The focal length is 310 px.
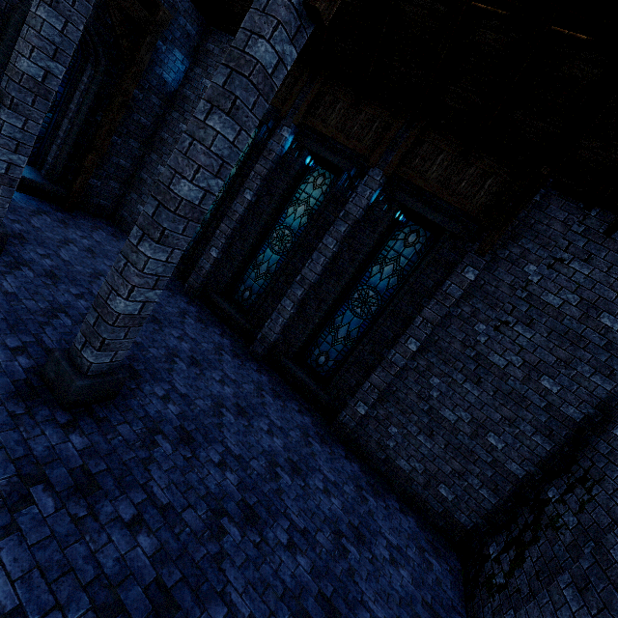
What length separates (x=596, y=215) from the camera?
5.86 meters

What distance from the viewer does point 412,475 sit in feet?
22.8

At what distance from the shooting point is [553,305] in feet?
19.9

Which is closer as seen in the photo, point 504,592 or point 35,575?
point 35,575

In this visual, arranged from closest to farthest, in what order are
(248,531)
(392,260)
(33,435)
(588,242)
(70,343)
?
(33,435)
(248,531)
(70,343)
(588,242)
(392,260)

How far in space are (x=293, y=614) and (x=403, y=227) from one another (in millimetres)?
7320

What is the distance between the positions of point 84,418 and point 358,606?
4.46 metres

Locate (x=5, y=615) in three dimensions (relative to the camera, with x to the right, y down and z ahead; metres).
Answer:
(-2.33, 2.36, 2.38)

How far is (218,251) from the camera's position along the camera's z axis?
9.15 metres

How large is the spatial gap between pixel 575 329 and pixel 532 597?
4443 millimetres

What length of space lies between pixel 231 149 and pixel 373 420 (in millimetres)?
6324

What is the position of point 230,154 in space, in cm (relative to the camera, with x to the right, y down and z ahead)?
(-92, -181, 362)

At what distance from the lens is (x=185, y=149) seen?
3479 millimetres

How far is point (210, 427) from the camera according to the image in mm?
5352

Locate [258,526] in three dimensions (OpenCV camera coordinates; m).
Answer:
(-0.70, 3.02, 4.28)

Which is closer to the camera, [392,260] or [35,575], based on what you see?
[35,575]

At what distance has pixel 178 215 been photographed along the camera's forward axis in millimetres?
3604

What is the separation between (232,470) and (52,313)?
163 inches

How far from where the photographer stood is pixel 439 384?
6.79 meters

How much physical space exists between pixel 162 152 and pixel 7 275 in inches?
258

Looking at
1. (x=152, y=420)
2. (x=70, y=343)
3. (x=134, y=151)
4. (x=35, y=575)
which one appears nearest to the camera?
(x=35, y=575)

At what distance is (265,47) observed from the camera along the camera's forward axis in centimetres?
318

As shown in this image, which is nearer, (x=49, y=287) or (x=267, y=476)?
(x=267, y=476)
